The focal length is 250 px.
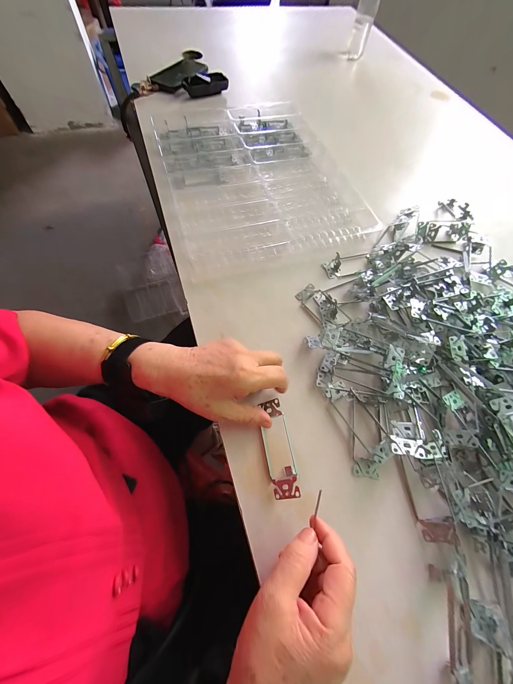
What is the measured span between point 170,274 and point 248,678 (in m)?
1.234

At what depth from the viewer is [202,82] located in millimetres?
619

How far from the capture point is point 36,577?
6.06 inches

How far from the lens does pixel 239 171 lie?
0.503 meters

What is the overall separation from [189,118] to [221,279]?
16.60 inches

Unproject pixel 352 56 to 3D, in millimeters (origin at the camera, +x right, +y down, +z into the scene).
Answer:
(282, -844, 744)

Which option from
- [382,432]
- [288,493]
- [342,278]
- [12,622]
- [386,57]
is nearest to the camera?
[12,622]

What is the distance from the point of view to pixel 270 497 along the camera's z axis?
11.30 inches

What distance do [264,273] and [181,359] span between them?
0.224m

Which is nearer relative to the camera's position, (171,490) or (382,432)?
(382,432)

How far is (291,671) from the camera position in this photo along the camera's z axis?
0.569ft

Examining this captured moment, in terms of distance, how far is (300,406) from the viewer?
330 millimetres

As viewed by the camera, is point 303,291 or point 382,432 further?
point 303,291

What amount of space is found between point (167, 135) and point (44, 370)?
495 mm

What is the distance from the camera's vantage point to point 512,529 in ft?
0.888

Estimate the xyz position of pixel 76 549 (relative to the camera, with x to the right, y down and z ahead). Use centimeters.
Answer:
(-12.6, 14.5, 17.6)

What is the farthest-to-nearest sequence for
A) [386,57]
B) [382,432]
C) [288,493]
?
[386,57]
[382,432]
[288,493]

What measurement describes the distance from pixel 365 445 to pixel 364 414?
3.8 cm

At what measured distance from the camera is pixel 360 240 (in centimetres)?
45.6

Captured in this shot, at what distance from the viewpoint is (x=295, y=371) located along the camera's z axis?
0.351 meters

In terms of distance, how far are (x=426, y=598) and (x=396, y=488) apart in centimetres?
9.5

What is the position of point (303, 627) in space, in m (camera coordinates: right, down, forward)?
(0.035, 0.213, 0.188)
